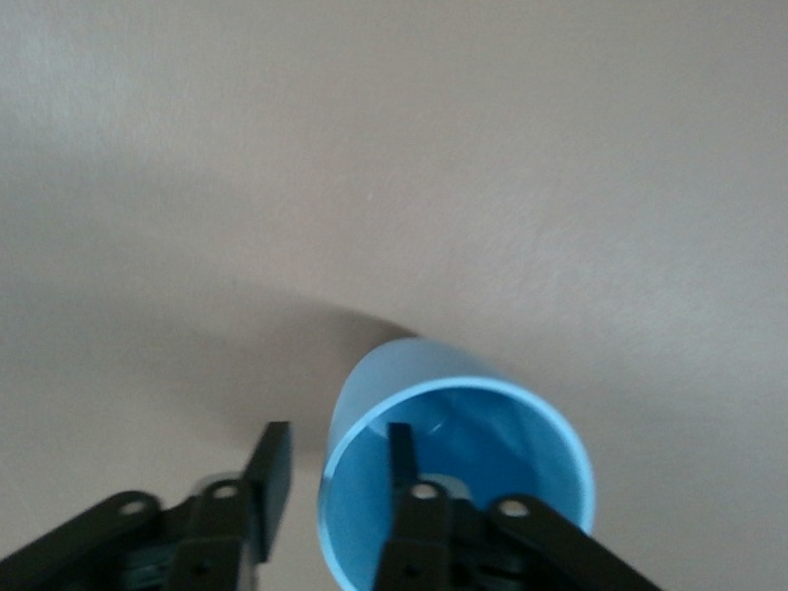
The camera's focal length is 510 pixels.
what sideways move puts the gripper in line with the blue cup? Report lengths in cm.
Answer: 5.5cm right
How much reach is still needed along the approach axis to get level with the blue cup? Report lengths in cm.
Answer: 2.0cm
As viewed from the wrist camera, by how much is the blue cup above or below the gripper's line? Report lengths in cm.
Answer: 0.2cm up
